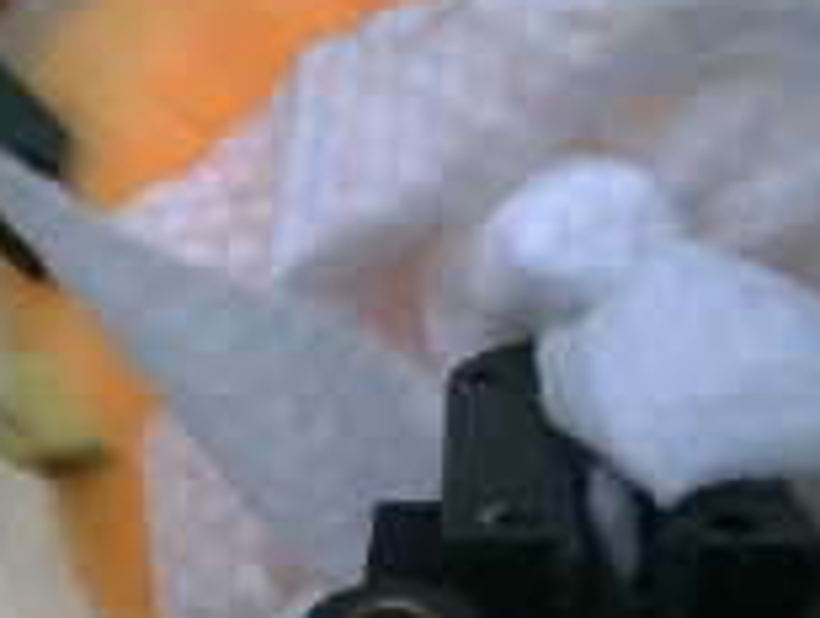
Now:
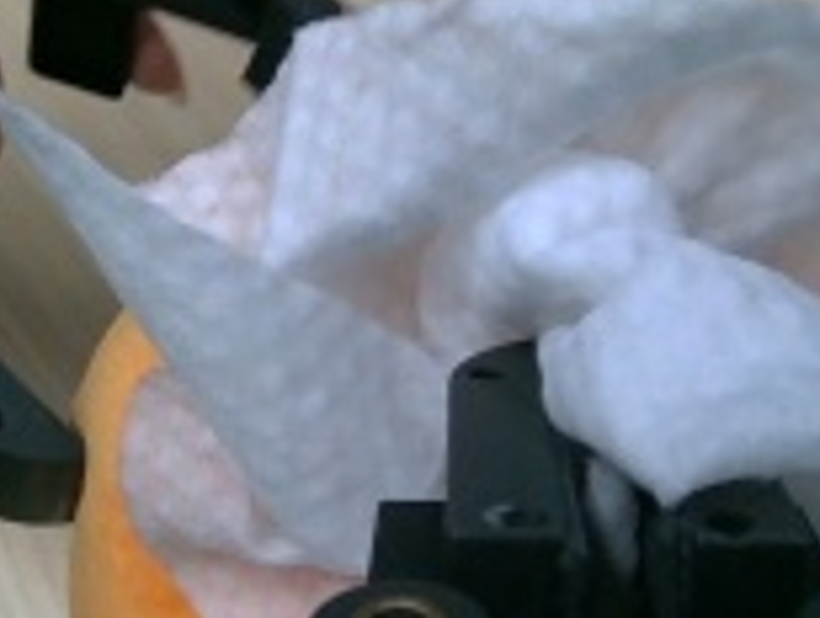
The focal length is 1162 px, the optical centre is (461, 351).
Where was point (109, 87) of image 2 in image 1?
moved
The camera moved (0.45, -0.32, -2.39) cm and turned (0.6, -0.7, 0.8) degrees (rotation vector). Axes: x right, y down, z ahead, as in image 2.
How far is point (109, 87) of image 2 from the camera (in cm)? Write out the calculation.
Same point in image 1: it moved, so can't triangulate
Estimated depth ≈ 22.2 cm
